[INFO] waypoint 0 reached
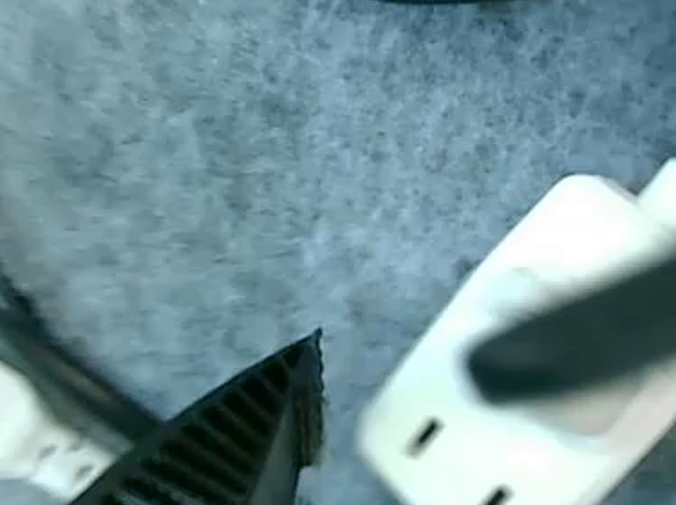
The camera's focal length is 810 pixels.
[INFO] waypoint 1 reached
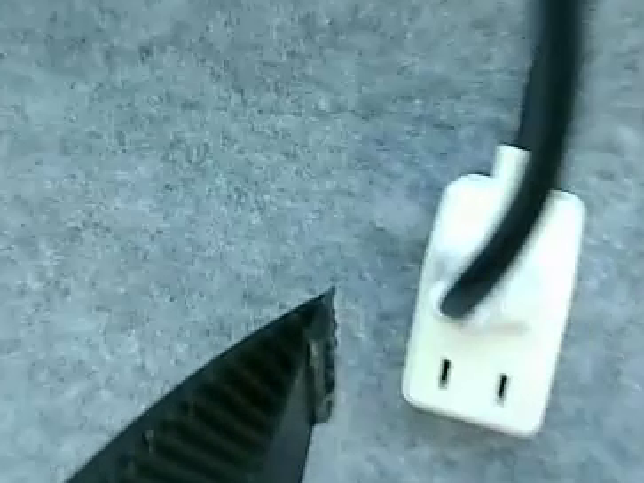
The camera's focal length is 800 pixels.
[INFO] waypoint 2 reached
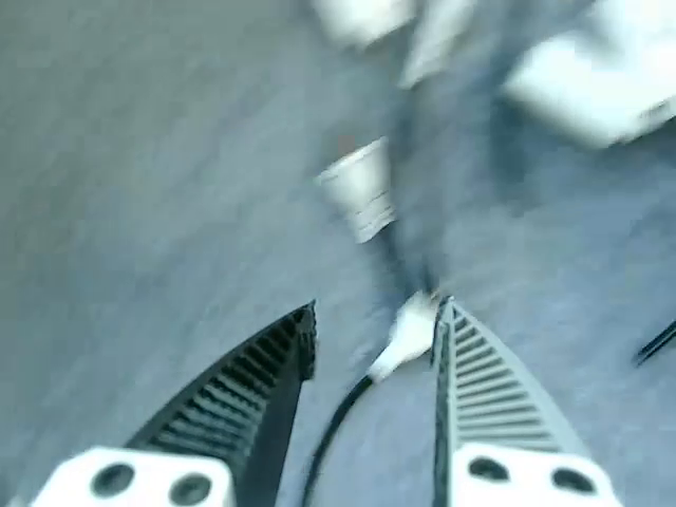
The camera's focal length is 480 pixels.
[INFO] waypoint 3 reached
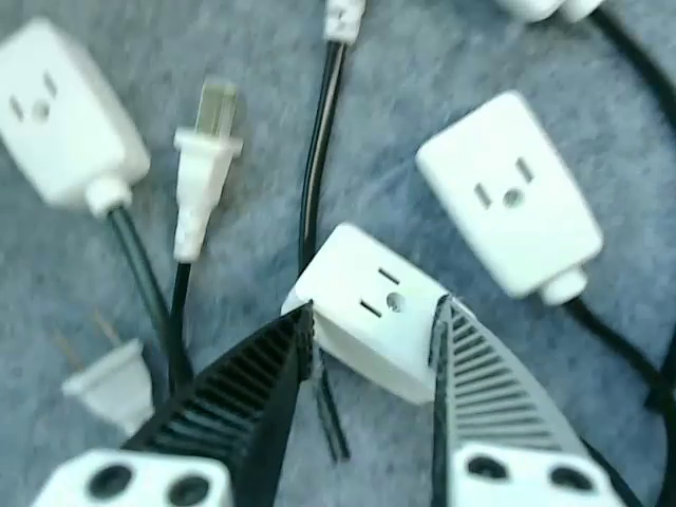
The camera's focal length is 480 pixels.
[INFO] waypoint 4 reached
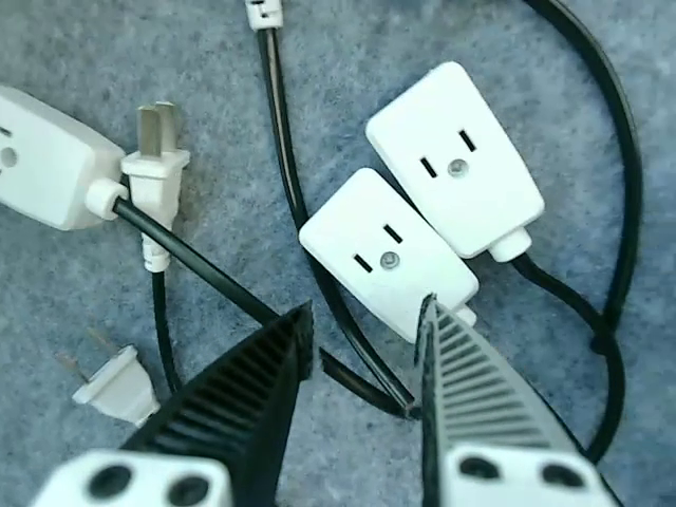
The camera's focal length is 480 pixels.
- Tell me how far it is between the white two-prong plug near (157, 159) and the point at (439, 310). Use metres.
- 0.111 metres.
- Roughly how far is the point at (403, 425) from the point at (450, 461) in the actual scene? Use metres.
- 0.110 metres.
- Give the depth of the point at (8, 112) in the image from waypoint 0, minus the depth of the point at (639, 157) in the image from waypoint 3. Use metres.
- 0.029 metres.
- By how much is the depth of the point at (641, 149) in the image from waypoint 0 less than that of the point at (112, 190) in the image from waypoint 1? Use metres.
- 0.112 metres.
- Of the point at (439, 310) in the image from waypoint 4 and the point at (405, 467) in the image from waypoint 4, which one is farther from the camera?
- The point at (405, 467) in the image from waypoint 4.
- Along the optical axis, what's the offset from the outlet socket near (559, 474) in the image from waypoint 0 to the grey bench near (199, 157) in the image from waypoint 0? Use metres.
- 0.032 metres.
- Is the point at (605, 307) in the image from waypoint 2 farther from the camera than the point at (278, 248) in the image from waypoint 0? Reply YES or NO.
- YES.
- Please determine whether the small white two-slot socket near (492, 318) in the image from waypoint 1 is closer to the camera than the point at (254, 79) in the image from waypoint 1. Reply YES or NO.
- YES.
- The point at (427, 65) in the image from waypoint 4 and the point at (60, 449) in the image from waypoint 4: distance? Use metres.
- 0.213 metres.
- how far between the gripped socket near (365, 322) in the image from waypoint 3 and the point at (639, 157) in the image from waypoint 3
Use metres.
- 0.089 metres.
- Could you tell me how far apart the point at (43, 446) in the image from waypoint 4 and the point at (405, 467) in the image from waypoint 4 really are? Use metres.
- 0.154 metres.
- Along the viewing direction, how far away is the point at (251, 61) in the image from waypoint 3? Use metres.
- 0.144 metres.
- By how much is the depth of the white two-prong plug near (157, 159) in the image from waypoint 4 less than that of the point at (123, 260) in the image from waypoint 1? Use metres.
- 0.060 metres.
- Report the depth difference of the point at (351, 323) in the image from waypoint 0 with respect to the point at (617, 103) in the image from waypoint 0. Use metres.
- 0.026 metres.
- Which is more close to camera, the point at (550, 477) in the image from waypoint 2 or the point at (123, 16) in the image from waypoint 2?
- The point at (550, 477) in the image from waypoint 2.
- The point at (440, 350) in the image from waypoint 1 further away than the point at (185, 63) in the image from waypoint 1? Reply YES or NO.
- NO.
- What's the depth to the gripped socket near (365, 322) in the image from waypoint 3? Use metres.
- 0.132 metres.
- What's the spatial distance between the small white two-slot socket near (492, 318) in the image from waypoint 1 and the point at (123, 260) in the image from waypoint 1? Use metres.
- 0.110 metres.
